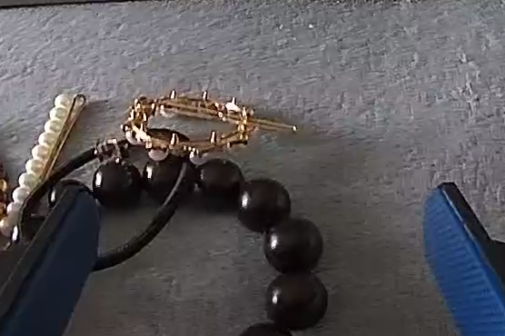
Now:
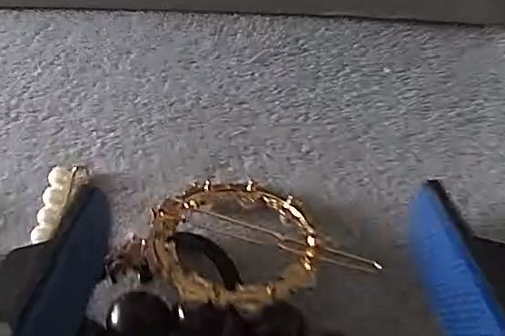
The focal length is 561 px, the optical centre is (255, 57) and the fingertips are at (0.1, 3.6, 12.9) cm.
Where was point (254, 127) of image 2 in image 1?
[210, 63]
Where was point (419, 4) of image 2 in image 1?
out of view
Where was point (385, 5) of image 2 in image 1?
out of view
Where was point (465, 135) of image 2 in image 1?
[371, 61]
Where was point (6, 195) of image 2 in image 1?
[21, 121]
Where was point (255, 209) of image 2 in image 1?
[209, 113]
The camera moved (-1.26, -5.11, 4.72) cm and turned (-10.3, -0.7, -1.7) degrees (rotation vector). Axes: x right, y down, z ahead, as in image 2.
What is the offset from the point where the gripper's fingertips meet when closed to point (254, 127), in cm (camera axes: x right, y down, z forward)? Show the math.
Match in image 1: (210, 63)
Lens distortion: small
Without the rotation = (210, 63) rotated by (10.3, 0.7, 1.7) degrees = (218, -40)
Disparity in y = -40 - 127 = -167 px
Pixels from centre = -40 - 57 = -97 px
Depth = (focal length * move down - pixels from centre * move ahead) / disparity = (561 * (-5.11) - (-97) * 4.72) / (-167) = (-2866.71 - (-457.84)) / (-167) = -2408.87 / (-167) = 14.4 cm
Right of the camera = (x - centre x) * depth / focal length = (254 - 255) * 14.4 / 561 = 0.0 cm
Down from the camera = (y - centre y) * depth / focal length = (127 - 57) * 14.4 / 561 = 1.8 cm
Offset = (right, down, depth) - fingertips = (0.0, 1.8, 14.4) - (0.1, 3.6, 12.9) = (-0.1, -1.8, 1.5) cm
Between the fingers? no
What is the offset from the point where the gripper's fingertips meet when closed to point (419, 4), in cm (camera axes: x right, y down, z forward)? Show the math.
Match in image 1: out of view, so can't triangulate
Estimated depth ≈ 15.3 cm
Right of the camera = (x - centre x) * depth / focal length = (419 - 255) * 15.3 / 561 = 4.5 cm
Down from the camera = (y - centre y) * depth / focal length = (4 - 57) * 15.3 / 561 = -1.4 cm
Offset = (right, down, depth) - fingertips = (4.5, -1.4, 15.3) - (0.1, 3.6, 12.9) = (4.4, -5.0, 2.4) cm
Between the fingers? no
